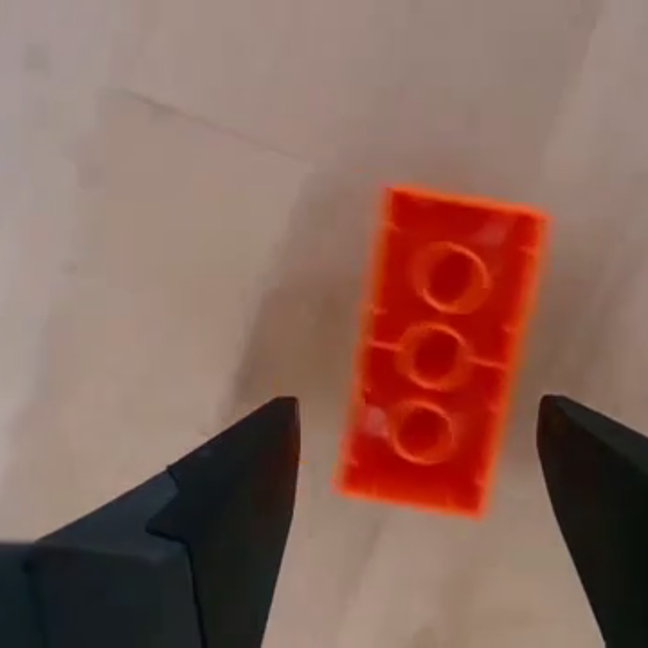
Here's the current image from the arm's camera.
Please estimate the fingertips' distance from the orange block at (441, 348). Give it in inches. 0.6 inches.
